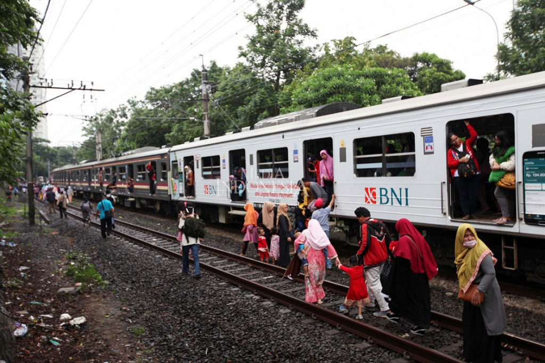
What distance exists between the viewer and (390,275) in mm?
5703

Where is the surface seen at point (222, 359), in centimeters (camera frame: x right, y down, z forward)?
(-60, 211, 538)

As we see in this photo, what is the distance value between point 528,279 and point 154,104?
34.5 metres

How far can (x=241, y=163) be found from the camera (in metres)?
14.2

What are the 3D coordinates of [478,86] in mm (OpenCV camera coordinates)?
(3344, -1544, 7355)

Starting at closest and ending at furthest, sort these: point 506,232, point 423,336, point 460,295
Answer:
1. point 460,295
2. point 423,336
3. point 506,232

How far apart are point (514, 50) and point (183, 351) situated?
21713 millimetres

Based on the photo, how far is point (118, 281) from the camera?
9523mm

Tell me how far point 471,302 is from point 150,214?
2103 centimetres

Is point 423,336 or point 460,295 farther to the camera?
point 423,336

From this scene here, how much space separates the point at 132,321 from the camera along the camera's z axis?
7031 mm

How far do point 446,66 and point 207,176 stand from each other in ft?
79.5

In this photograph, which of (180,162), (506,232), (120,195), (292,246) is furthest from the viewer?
(120,195)

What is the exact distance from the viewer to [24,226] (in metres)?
20.1

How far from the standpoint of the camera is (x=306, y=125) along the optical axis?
1095cm

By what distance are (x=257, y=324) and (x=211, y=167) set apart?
391 inches

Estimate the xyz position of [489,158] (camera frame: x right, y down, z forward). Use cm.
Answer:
(347, -36, 723)

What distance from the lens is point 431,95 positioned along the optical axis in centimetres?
820

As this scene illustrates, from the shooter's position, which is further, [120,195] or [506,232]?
[120,195]

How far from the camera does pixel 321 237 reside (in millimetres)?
6848

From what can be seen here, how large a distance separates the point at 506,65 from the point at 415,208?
17.0 metres

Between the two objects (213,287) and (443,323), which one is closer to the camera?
(443,323)

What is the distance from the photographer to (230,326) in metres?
6.45
